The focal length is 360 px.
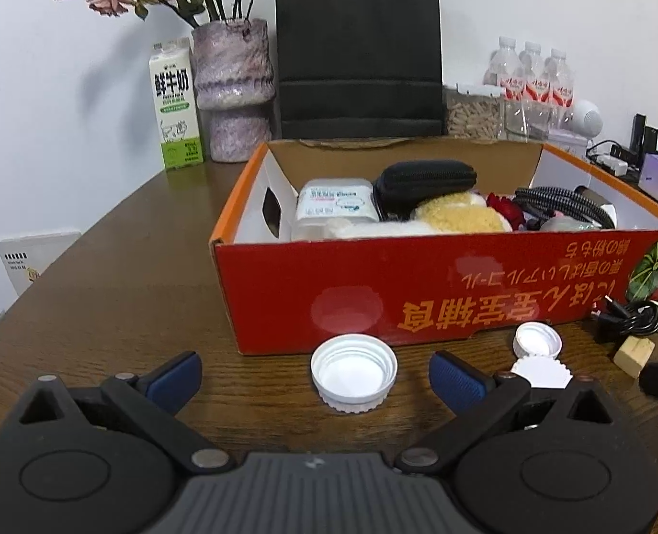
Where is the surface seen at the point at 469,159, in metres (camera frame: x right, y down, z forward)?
(0.159, -0.121, 0.369)

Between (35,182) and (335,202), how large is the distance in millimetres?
914

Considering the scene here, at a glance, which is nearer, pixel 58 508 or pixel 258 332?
pixel 58 508

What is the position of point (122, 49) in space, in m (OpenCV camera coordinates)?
(-0.425, -0.456, 0.551)

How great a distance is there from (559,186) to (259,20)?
0.497m

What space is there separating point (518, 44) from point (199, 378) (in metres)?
0.767

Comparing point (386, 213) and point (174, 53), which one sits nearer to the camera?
point (386, 213)

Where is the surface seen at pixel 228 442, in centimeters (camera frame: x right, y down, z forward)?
(-4.7, 8.4, 15.1)

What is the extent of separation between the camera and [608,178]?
0.260m

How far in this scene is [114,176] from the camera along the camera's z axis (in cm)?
70.1

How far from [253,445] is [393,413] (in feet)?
0.225

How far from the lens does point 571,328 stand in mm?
198

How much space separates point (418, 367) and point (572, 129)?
26.97 inches

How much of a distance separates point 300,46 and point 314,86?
7.2cm

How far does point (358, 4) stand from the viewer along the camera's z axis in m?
0.442

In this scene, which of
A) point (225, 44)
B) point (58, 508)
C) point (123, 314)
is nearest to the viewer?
point (58, 508)

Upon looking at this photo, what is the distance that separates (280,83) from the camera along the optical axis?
0.510m

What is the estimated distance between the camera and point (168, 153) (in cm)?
57.2

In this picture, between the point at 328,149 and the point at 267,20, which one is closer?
the point at 328,149

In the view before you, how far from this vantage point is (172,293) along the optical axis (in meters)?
0.258

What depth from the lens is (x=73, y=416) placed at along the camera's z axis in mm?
63

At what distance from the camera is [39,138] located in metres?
0.638

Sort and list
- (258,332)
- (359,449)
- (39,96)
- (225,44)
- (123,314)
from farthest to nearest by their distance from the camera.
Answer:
(39,96)
(225,44)
(123,314)
(258,332)
(359,449)
